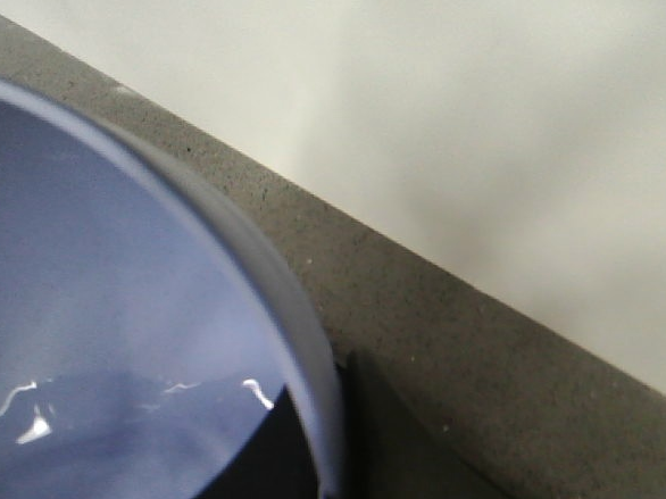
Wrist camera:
Query: Depth of point (548,22) from the viewer? Answer in a sentence.
Result: It's roughly 22.9 cm from the lens.
Query: Point (569,289) closer than point (339,465)?
Result: No
Query: Could you figure out which of point (360,164) and point (142,193) is farther away? Tell me briefly.
Result: point (360,164)
Query: Point (592,114) is it farther from camera than point (216,367)?
Result: Yes
Query: How far is point (360,164) located from point (216,367)? Tell me briefly.
Result: Roughly 26.9 cm in a straight line.
Query: Calculate the distance from point (339,465) to point (142,193). Answer in a sentence.
Result: My estimate is 7.5 cm.
Query: Distance, point (569,289) to point (592,114)? Tell me briefly.
Result: About 12.3 cm.
